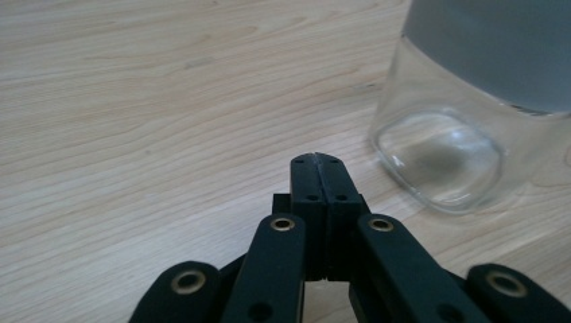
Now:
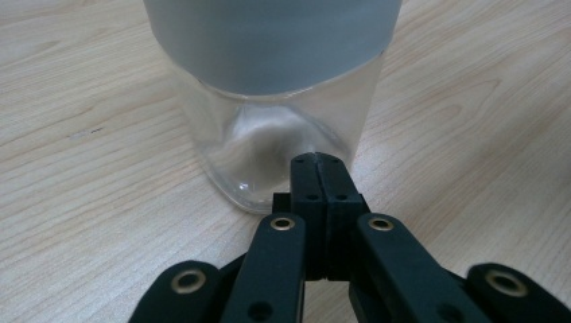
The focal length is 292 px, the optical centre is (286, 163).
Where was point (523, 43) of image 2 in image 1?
out of view
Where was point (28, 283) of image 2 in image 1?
[375, 176]
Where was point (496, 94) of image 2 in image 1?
out of view
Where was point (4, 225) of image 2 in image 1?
[338, 138]
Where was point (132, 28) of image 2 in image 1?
[358, 13]
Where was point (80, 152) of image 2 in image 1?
[366, 99]
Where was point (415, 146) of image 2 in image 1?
out of view
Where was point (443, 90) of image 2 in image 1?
out of view
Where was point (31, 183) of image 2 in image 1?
[342, 114]
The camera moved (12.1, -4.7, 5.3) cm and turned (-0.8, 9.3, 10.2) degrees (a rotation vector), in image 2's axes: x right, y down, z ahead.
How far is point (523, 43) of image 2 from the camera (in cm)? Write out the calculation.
Match in image 1: out of view, so can't triangulate
Depth ≈ 23.4 cm
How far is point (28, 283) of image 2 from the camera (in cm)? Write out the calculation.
Match in image 1: (375, 176)
Lens distortion: small
With the camera's turn undone = (375, 176) rotated by (0.8, -9.3, -10.2) degrees = (326, 160)
Parallax in x = 326 − 28 = 298 px
Pixels from centre = 326 − 286 = 40 px
Depth = (focal length × move right − pixels from centre × move ahead) ÷ parallax = (292 × 12.1 − 40 × 5.3) ÷ 298 = (3533.2 − 212) ÷ 298 = 3321.2 ÷ 298 = 11.1 cm
